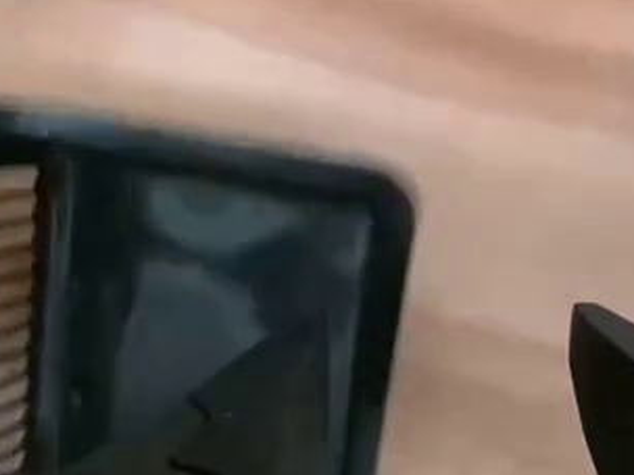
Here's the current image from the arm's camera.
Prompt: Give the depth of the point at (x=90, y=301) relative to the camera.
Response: About 18.8 cm.

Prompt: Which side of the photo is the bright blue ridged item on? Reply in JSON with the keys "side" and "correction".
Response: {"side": "left", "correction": "The ridged item is tan or brown, not bright blue."}

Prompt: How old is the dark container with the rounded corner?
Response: Can't tell from the photo.

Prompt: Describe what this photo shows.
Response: This is a blurry close-up of a dark, glossy object with a raised rim and a rounded corner, resting on a light wood-toned surface. At the left edge is a tan, ridged item, and a dark shape pokes in at the right edge. Some faint reflections and small dark marks are visible inside the rim.

